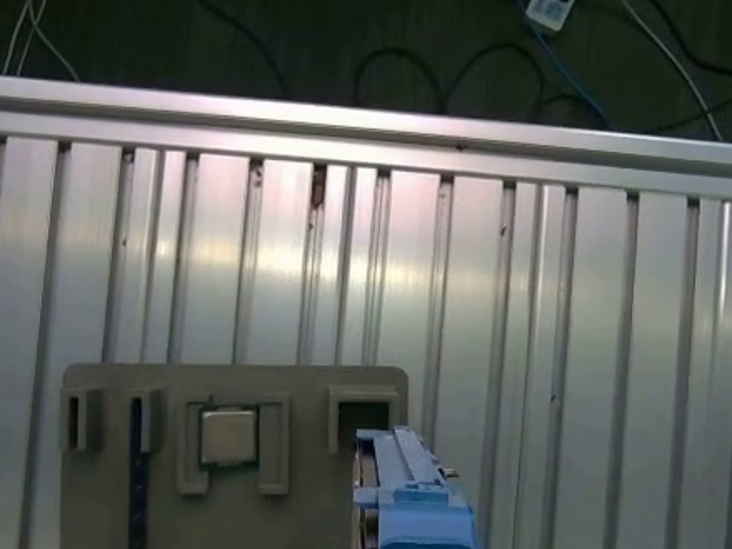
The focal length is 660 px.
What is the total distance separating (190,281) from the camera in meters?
0.41

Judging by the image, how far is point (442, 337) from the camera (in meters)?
0.41

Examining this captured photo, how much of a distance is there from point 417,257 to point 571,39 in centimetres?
107.5

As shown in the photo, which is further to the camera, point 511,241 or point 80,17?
point 80,17

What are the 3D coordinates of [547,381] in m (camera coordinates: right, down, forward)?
(0.113, 0.067, 0.407)

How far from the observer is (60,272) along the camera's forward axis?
0.41m

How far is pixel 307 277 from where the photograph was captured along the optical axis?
41.3cm

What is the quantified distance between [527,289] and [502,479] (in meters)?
0.12

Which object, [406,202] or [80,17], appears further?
[80,17]

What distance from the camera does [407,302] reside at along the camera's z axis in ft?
1.34

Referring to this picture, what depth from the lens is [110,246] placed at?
40.8 centimetres

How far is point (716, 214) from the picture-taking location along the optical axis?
1.384ft

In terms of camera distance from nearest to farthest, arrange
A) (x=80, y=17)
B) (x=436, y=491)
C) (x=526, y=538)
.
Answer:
1. (x=436, y=491)
2. (x=526, y=538)
3. (x=80, y=17)

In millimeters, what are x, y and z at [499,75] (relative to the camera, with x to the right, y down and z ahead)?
(258, -380, 1308)

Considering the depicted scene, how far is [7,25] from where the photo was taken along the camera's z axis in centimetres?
130.2

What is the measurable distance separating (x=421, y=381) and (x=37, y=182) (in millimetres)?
267

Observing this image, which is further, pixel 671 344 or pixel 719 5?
pixel 719 5

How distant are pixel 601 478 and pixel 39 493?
0.34 m

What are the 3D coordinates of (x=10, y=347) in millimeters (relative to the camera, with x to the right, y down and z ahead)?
(-217, 45, 399)

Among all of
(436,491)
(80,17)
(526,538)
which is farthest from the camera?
(80,17)

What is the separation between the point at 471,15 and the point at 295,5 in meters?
0.34

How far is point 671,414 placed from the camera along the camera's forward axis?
0.41m

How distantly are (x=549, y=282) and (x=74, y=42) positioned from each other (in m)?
1.20
